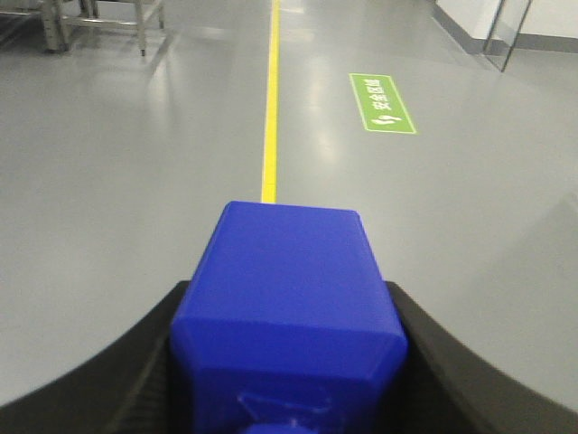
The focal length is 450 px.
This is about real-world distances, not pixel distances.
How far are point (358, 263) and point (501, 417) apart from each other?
0.053 metres

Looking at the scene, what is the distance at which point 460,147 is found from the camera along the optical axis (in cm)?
226.4

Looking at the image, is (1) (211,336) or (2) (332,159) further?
(2) (332,159)

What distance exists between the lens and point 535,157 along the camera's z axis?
2.262 meters

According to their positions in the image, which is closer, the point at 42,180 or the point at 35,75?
the point at 42,180

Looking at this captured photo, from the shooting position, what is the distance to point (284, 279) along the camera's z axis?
0.339 ft

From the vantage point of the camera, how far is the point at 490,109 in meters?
2.674

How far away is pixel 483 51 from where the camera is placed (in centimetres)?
344.5

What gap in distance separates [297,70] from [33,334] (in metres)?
2.195

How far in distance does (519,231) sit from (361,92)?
1299 millimetres

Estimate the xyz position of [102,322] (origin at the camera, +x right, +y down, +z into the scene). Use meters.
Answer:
(-0.526, 0.343, 1.270)

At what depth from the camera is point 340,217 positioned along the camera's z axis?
14.6 cm

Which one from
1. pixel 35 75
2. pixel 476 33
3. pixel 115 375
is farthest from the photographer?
pixel 476 33

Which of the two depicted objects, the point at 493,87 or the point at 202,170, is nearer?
the point at 202,170

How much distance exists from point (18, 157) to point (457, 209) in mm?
1827

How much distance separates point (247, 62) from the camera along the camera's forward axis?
9.590 ft

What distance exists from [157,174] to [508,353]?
4.642ft

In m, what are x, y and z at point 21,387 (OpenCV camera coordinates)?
(-0.656, 0.457, 1.101)

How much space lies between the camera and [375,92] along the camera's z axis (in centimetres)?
272.0

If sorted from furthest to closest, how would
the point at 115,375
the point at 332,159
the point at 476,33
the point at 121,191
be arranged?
the point at 476,33 → the point at 332,159 → the point at 121,191 → the point at 115,375

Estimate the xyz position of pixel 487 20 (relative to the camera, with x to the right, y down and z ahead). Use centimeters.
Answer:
(146.1, -133.2, 332.1)

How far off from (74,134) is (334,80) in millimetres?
1546

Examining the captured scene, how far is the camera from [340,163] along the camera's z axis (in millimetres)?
2051
